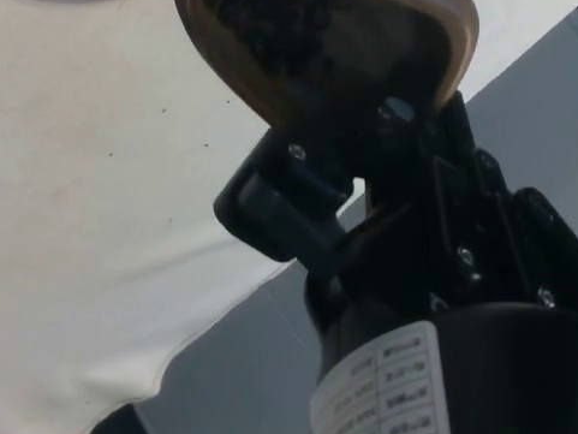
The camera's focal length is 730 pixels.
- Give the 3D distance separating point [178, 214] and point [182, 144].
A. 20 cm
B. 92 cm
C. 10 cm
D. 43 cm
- C
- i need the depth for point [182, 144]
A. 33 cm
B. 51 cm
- B
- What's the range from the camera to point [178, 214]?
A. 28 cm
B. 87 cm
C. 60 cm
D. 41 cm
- C
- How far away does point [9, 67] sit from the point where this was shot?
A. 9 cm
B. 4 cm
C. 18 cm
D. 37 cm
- D
